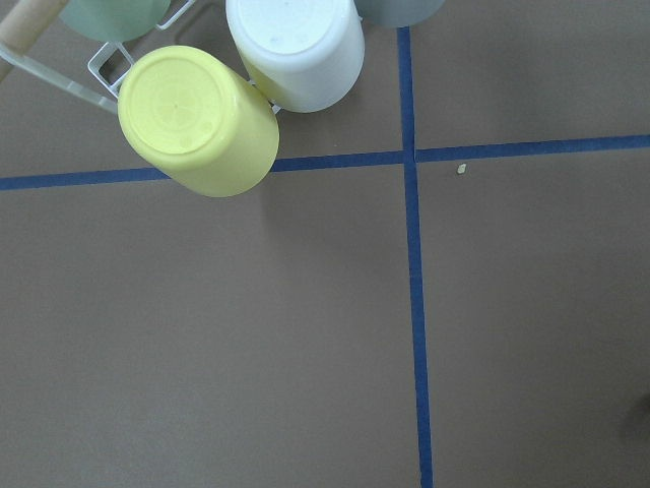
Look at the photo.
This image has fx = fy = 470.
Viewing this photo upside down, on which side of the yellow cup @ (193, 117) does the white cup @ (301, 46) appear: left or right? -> left
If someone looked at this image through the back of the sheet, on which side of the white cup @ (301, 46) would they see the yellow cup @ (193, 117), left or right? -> right
